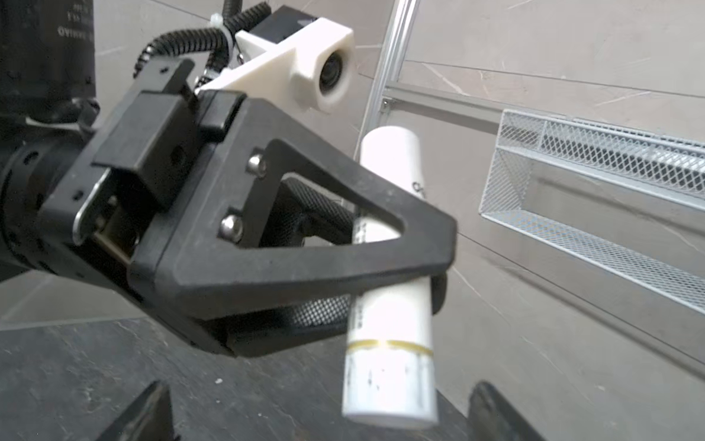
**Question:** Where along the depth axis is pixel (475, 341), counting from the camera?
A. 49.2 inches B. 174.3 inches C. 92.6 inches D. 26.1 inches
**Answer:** D. 26.1 inches

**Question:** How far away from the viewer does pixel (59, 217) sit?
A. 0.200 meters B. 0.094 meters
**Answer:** B. 0.094 meters

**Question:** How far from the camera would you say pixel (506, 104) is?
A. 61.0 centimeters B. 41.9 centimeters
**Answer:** A. 61.0 centimeters

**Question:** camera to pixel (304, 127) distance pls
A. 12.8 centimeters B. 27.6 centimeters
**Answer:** A. 12.8 centimeters

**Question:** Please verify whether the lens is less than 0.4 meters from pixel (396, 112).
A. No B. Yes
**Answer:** A. No

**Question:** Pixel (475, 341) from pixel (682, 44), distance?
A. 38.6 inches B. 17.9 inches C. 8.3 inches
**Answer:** B. 17.9 inches

